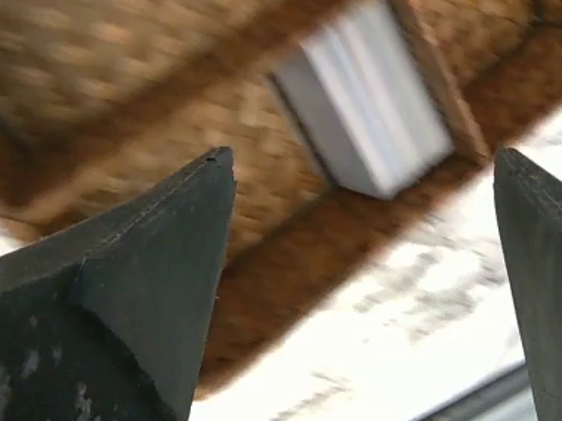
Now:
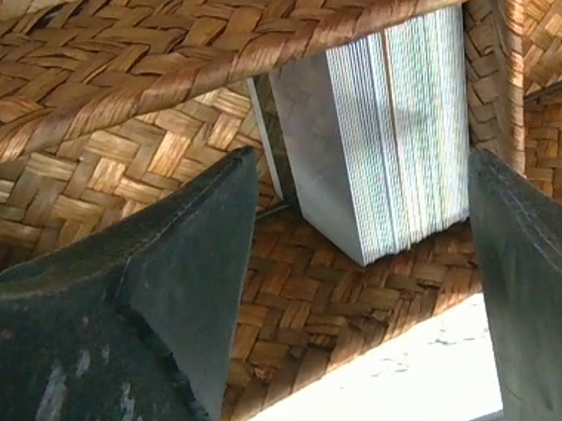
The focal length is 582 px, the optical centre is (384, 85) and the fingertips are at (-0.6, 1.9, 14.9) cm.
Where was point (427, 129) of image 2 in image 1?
[394, 91]
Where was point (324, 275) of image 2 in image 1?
[362, 214]
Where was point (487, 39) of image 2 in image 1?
[407, 21]
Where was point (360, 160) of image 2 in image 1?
[358, 128]
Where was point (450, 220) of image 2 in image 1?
[438, 155]
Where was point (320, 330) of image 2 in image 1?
[362, 240]
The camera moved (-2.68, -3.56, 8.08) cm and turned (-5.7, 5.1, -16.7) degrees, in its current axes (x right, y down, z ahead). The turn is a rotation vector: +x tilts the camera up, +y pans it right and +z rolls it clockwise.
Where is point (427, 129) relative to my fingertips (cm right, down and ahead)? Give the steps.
Match in image 1: (394, 91)
Lens distortion: small
Corrected for the turn = (394, 91) rotated by (5.7, -5.1, 16.7) degrees = (349, 29)
Disparity in y = 29 − 129 = -100 px
Pixels from centre = 29 − 85 = -56 px
Depth = (focal length × move down − pixels from centre × move ahead) / disparity = (582 × (-3.56) − (-56) × 8.08) / (-100) = (-2071.92 − (-452.48)) / (-100) = -1619.44 / (-100) = 16.2 cm
Right of the camera = (x − centre x) × depth / focal length = (427 − 384) × 16.2 / 582 = 1.2 cm
Down from the camera = (y − centre y) × depth / focal length = (129 − 85) × 16.2 / 582 = 1.2 cm
From the fingertips = (right, down, depth) − fingertips = (1.2, 1.2, 16.2) − (-0.6, 1.9, 14.9) = (1.8, -0.7, 1.3) cm
Between the fingers? maybe
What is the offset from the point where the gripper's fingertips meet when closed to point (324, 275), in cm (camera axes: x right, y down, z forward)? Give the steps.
Match in image 1: (362, 214)
Lens distortion: small
Corrected for the turn = (362, 214) rotated by (5.7, -5.1, 16.7) degrees = (284, 137)
Disparity in y = 137 − 275 = -138 px
Pixels from centre = 137 − 85 = 52 px
Depth = (focal length × move down − pixels from centre × move ahead) / disparity = (582 × (-3.56) − 52 × 8.08) / (-138) = (-2071.92 − 420.16) / (-138) = -2492.08 / (-138) = 18.1 cm
Right of the camera = (x − centre x) × depth / focal length = (324 − 384) × 18.1 / 582 = -1.9 cm
Down from the camera = (y − centre y) × depth / focal length = (275 − 85) × 18.1 / 582 = 5.9 cm
From the fingertips = (right, down, depth) − fingertips = (-1.9, 5.9, 18.1) − (-0.6, 1.9, 14.9) = (-1.3, 4.0, 3.2) cm
Between the fingers? no
